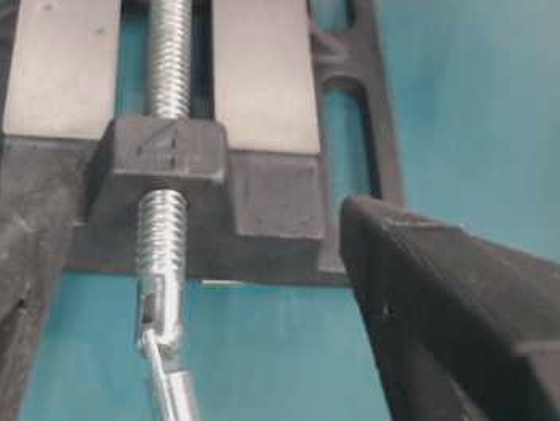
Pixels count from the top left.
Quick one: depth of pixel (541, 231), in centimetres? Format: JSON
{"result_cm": 35.7}

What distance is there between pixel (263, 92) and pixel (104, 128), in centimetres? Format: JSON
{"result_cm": 6.3}

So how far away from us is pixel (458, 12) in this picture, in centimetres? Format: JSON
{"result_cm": 41.9}

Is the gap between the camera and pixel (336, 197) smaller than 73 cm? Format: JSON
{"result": true}

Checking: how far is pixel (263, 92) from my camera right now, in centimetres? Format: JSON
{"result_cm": 33.6}

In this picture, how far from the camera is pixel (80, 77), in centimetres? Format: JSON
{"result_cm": 32.3}

